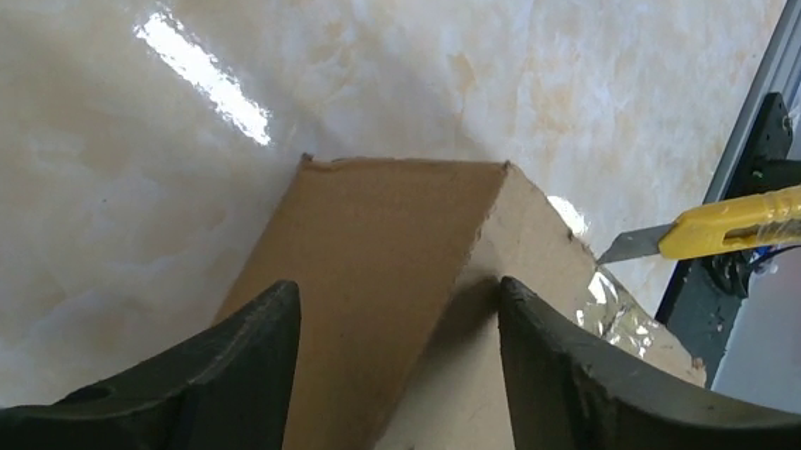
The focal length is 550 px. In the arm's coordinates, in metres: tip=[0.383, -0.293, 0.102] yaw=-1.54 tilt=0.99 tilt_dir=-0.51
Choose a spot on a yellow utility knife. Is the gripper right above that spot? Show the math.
Yellow utility knife: pixel (798, 213)
Spot straight below the gripper: (397, 293)
Gap right in the picture ≈ 0.096 m
Gap up in the picture ≈ 0.020 m
Picture right, in the arm's axes = (cos(yaw), sin(yaw)) = (cos(-1.54), sin(-1.54)) = (0.031, -1.000)
Picture up, in the arm's axes = (-sin(yaw), cos(yaw)) = (1.000, 0.031)
Move = gap right × picture right + gap up × picture up = 0.096 × (0.031, -1.000) + 0.020 × (1.000, 0.031) = (0.023, -0.095) m
Goal = tip + move = (0.383, -0.293) + (0.023, -0.095) = (0.406, -0.388) m
Distance to move = √(0.023² + (-0.095)²) = 0.098 m
Lined up (within 0.02 m)? 0.098 ≥ 0.02, so no
